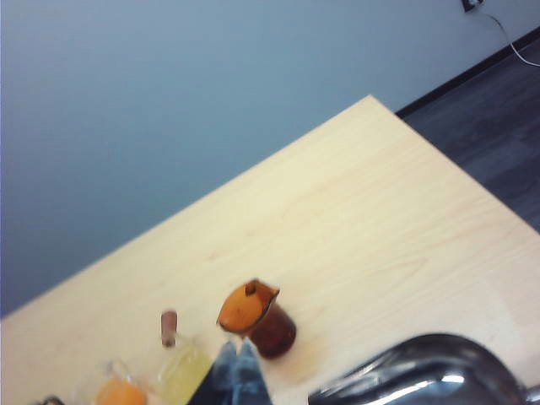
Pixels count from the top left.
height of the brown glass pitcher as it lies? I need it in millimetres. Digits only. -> 61
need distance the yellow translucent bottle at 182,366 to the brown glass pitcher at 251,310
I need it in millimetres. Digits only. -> 88
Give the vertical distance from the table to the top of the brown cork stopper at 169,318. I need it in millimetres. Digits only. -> 45
